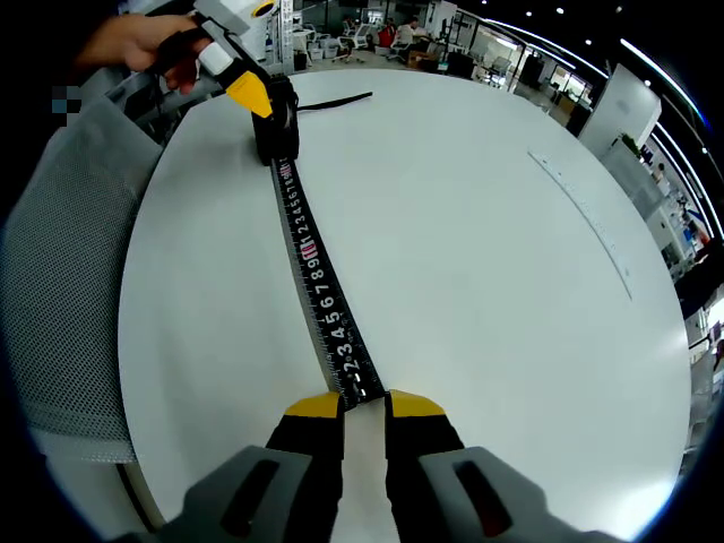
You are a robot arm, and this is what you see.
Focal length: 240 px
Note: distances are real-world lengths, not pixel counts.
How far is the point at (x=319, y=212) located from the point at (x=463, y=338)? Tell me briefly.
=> Just about 144 millimetres.
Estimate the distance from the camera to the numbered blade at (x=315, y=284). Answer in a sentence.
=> It's about 153 millimetres away.
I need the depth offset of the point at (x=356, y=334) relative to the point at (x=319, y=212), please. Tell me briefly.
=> Close to -50 millimetres.
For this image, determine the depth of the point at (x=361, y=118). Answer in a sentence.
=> I'd say 275 millimetres.
